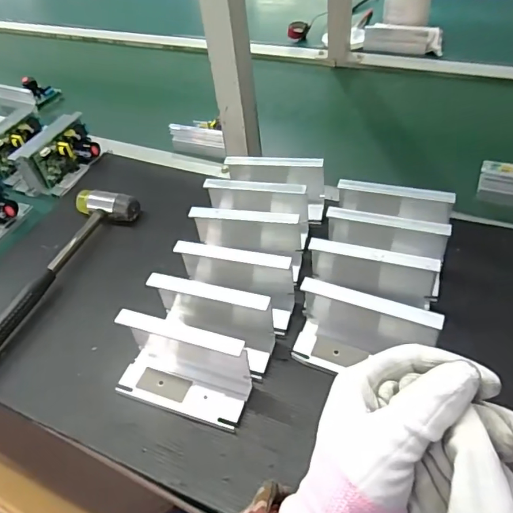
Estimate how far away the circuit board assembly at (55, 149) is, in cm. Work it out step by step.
Edge pixels: (20, 190), (89, 134)
Real size ≈ 14.3 cm
Apparent size = √((89 − 20)² + (190 − 134)²) = 89 px
Focal length ≈ 460 px
Distance from the camera = focal length × real size / apparent size = 460 × 14.3 / 89 = 73.9 cm
